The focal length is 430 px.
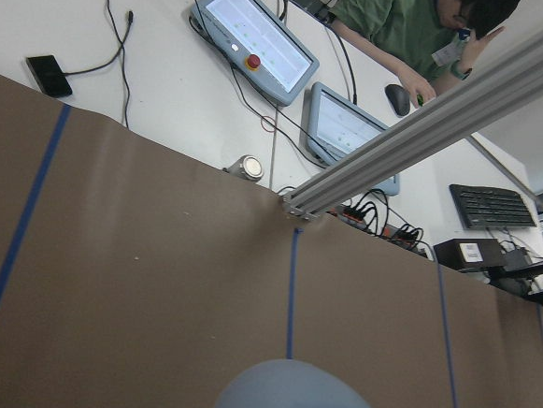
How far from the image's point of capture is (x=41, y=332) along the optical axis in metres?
0.490

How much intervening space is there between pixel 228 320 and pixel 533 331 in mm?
882

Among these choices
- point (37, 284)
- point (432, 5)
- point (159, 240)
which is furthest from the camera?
point (432, 5)

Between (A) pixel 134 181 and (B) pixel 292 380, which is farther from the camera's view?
(A) pixel 134 181

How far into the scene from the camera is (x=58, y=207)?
55.1 cm

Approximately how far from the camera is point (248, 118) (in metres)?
0.955

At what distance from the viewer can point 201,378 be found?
57.4 cm

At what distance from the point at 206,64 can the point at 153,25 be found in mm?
127

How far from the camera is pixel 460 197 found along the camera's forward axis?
132.1 centimetres

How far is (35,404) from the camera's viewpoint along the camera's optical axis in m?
0.462

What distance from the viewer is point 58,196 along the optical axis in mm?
555

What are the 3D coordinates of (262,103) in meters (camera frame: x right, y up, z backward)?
(-0.021, 0.231, -0.998)

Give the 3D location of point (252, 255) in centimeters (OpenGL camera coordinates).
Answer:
(-3.0, -8.2, -69.4)

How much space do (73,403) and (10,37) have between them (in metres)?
0.575

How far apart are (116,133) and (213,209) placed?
7.13 inches

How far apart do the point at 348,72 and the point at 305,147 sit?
36.8 centimetres

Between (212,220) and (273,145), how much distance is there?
346 mm

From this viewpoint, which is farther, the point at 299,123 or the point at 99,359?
the point at 299,123

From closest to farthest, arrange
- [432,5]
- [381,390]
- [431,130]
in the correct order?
[431,130], [381,390], [432,5]

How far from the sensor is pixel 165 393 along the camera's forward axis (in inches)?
21.32

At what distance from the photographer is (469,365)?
903 mm

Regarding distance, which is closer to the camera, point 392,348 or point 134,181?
point 134,181

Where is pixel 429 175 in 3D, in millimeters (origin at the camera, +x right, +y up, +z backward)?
(474, 86, -1299)
